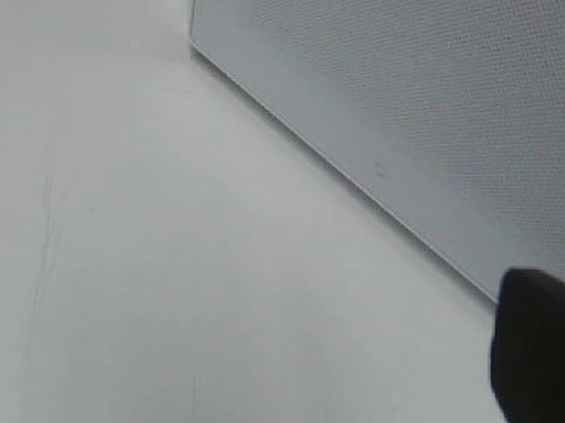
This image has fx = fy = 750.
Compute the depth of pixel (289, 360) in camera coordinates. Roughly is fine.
396 mm
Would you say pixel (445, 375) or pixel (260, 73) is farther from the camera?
Pixel (260, 73)
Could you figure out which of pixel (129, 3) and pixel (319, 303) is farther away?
Pixel (129, 3)
